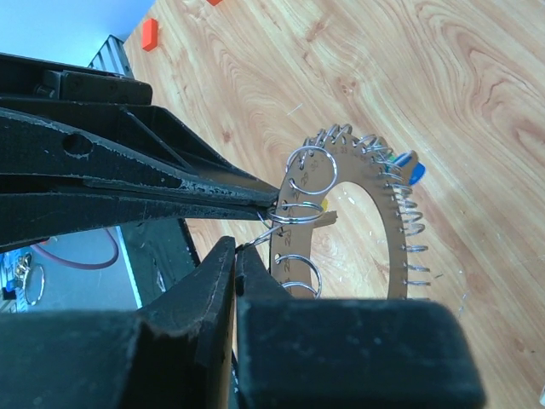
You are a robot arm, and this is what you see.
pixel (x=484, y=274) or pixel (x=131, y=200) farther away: Pixel (x=484, y=274).
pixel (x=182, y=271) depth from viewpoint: 49 cm.
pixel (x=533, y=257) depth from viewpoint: 29 cm.
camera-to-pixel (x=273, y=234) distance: 15 cm.
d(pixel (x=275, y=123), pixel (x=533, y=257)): 29 cm.
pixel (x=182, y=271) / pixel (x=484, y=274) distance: 35 cm.
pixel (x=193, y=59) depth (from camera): 55 cm.
